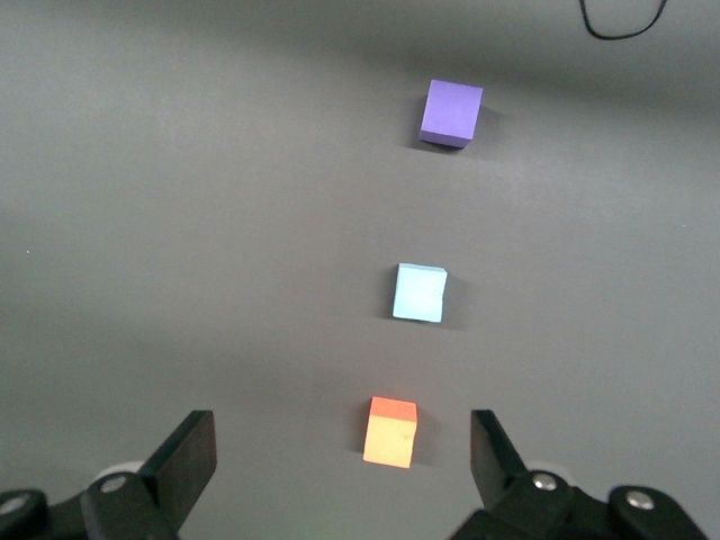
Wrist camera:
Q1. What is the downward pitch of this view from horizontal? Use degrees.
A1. 83

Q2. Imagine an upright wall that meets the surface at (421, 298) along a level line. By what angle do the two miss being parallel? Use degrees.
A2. 88

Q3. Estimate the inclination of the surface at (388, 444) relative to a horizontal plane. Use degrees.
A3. 1

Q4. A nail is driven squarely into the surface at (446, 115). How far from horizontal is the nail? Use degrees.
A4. 89

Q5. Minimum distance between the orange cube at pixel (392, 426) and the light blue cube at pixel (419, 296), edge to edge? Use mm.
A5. 119

